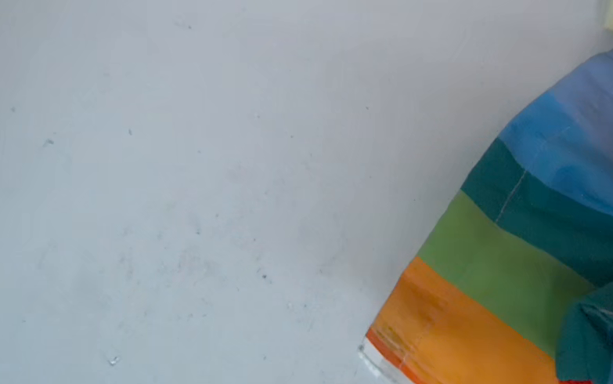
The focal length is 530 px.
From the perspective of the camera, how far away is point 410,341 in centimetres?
21.9

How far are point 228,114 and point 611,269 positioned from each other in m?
0.19

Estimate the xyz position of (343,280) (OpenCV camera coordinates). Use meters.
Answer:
(0.018, 0.036, 0.234)

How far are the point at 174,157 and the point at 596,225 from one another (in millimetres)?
195

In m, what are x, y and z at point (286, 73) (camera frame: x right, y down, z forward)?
(-0.008, -0.056, 0.264)

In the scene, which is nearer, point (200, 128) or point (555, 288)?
point (555, 288)

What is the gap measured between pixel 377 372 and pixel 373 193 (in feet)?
0.23

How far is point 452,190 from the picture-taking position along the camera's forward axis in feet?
0.77

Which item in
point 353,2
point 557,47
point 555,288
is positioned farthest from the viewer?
point 353,2

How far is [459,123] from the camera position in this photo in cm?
24.3

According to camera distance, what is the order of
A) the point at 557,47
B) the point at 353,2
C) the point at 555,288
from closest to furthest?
the point at 555,288, the point at 557,47, the point at 353,2

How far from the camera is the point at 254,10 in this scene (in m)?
0.28

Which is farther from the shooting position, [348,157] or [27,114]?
[27,114]

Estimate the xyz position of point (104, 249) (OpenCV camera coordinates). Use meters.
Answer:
(-0.088, 0.023, 0.257)

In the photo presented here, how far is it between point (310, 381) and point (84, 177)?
0.14 meters

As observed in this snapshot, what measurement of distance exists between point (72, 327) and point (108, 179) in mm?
62

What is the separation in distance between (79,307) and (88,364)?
23 millimetres

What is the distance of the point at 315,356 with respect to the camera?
0.23 meters

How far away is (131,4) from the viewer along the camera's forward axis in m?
0.29

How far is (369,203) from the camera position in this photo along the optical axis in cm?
24.1

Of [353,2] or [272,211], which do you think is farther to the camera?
[353,2]

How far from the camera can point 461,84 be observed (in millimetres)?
248

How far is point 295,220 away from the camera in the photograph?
0.24 metres
